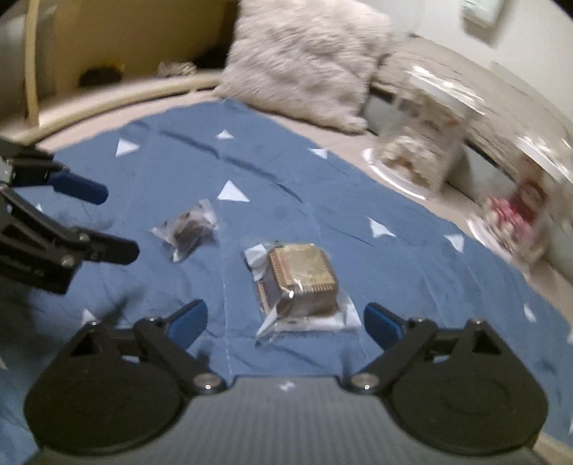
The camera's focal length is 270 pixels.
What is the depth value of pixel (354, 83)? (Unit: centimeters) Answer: 51 centimeters.
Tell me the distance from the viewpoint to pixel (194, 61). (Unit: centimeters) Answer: 66 centimeters.
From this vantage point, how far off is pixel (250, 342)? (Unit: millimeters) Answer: 192 millimeters.
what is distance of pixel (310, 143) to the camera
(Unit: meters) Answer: 0.44 meters.
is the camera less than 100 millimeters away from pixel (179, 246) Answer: No.
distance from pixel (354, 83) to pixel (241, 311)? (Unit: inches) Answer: 22 inches.
